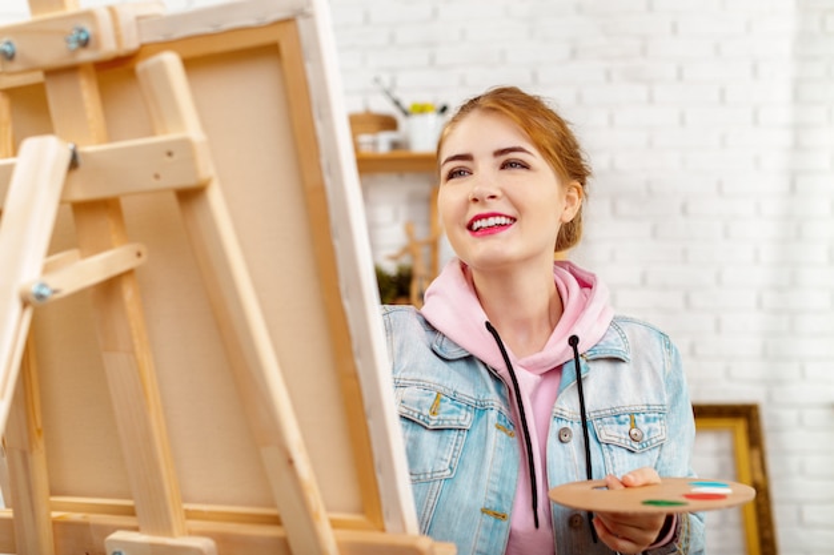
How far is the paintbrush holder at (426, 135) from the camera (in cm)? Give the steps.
Edges: (425, 113), (425, 153)
Actual span: about 14.5 cm
Span in the image = 153 - 113 = 40 px
Focal length: about 850 px
Depth = focal length * actual span / span in the image = 850 * 14.5 / 40 = 308.1 cm
